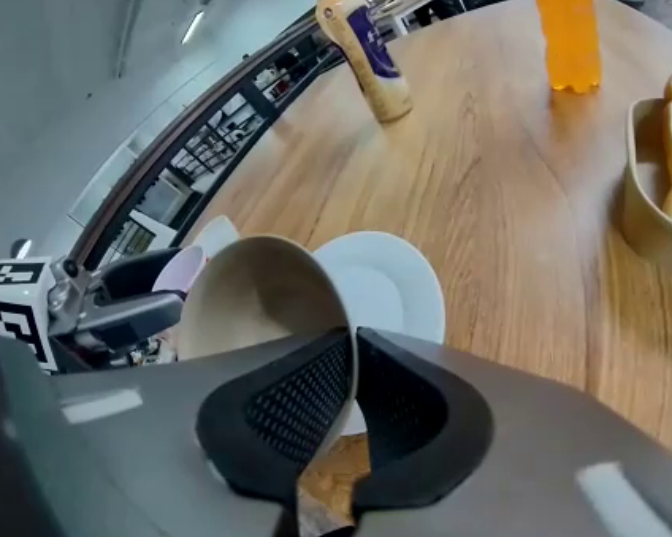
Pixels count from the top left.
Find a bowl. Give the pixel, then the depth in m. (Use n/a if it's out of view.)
column 255, row 297, 0.15 m
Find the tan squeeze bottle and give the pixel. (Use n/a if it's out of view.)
column 366, row 56
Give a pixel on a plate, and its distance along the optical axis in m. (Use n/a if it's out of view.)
column 392, row 278, 0.18 m
